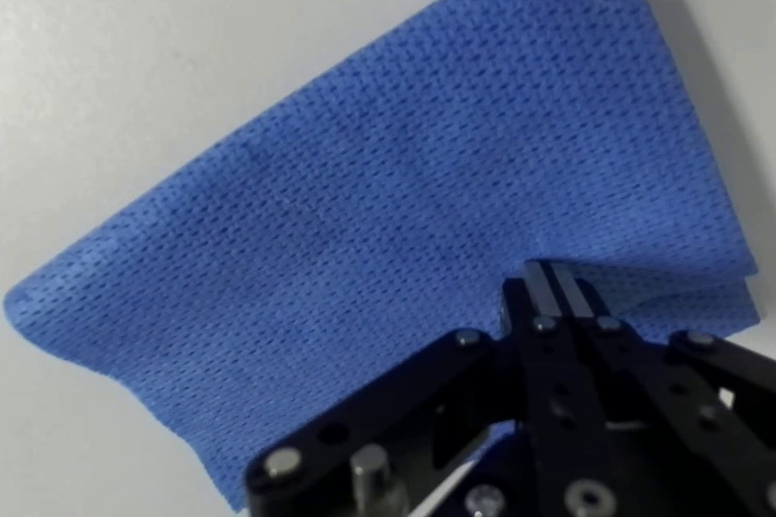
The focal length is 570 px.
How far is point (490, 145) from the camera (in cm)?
15.3
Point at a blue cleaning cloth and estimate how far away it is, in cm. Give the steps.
Position in the image: (490, 147)
Edges: (66, 358), (694, 115)
Span in pixels = sqrt((694 - 66)^2 + (358 - 115)^2) = 673 px
Real span: about 19.0 cm
Distance from the camera = focal length * real span / span in pixels = 570 * 19.0 / 673 = 16.1 cm
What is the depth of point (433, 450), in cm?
10.8
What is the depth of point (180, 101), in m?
0.159
